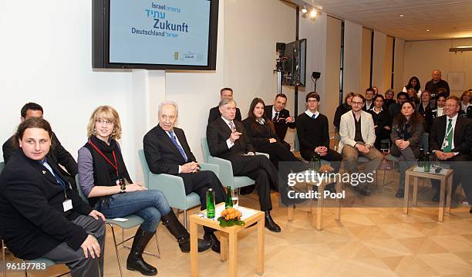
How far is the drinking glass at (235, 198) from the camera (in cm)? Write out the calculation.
Endpoints: (235, 188), (235, 208)
Real span: about 16.0 cm
Span in the image = 208 - 188 = 20 px
Focal length: about 410 px
Depth = focal length * real span / span in the image = 410 * 16.0 / 20 = 328.0 cm
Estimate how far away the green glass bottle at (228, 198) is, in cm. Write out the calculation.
Endpoints: (229, 185), (229, 207)
Real span: about 17.5 cm
Span in the image = 207 - 185 = 22 px
Depth = focal length * real span / span in the image = 410 * 17.5 / 22 = 326.1 cm
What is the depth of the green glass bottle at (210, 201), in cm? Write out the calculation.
Endpoints: (210, 188), (210, 219)
Real span: about 24.2 cm
Span in the image = 219 - 188 = 31 px
Depth = focal length * real span / span in the image = 410 * 24.2 / 31 = 320.1 cm
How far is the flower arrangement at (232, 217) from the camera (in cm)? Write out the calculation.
Endpoints: (217, 220), (243, 220)
Real span: about 18.7 cm
Span in the image = 243 - 217 = 26 px
Depth = focal length * real span / span in the image = 410 * 18.7 / 26 = 294.9 cm
